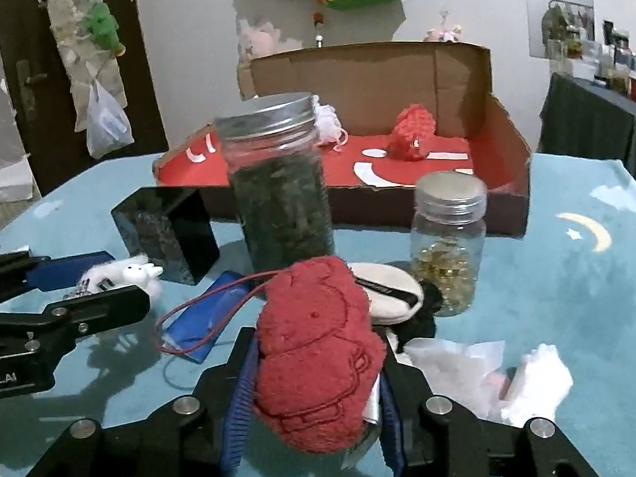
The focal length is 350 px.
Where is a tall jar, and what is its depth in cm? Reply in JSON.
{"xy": [269, 144], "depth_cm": 17.0}
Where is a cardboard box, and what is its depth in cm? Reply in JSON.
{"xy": [370, 82], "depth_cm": 45.5}
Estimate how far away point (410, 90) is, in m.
0.442
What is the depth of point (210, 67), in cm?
144.1
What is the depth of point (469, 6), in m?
0.963
